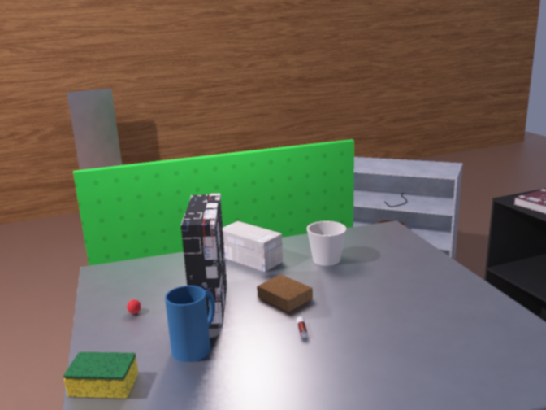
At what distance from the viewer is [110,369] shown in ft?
2.661

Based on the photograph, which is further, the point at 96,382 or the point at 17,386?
the point at 17,386

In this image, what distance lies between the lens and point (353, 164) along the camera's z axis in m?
1.713

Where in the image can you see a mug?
(189, 322)

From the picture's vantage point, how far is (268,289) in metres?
1.069

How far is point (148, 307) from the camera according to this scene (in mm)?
1068

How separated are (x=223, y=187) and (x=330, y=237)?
0.526m

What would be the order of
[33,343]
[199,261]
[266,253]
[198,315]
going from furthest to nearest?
[33,343] > [266,253] > [199,261] > [198,315]

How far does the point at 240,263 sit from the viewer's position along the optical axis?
124.2 centimetres

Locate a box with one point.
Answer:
(205, 250)

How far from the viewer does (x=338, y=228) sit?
124.8 cm

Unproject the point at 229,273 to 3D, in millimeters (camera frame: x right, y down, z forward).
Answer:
(-97, 154, 1197)

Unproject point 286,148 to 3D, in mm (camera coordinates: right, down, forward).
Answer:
(40, -171, 1634)

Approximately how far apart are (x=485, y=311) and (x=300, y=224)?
2.575 ft

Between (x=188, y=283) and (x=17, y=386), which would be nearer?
(x=188, y=283)

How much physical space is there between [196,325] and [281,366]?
0.154 meters

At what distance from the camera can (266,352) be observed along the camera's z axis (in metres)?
0.912

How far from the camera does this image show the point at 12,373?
7.768ft

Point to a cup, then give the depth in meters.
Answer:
[327,244], 1.191 meters

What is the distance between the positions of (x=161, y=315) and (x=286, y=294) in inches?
9.76

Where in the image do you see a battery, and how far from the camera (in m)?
(302, 328), 0.954 m
